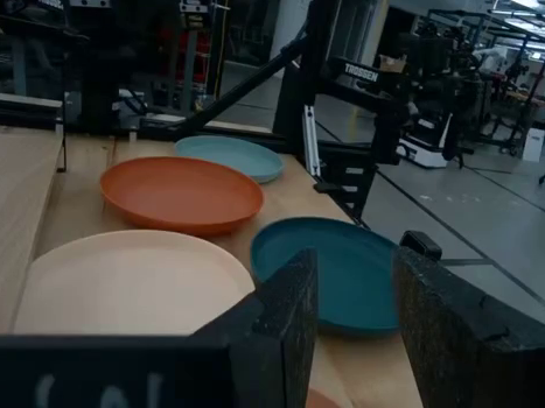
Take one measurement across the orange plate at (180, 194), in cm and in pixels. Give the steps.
True size ~ 20.1 cm
Opposite edges: (100, 183), (261, 206)
Size in the image = sqrt((261 - 100)**2 + (206 - 183)**2) = 163 px
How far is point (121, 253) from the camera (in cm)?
39.0
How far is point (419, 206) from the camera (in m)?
3.546
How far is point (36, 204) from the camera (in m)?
0.360
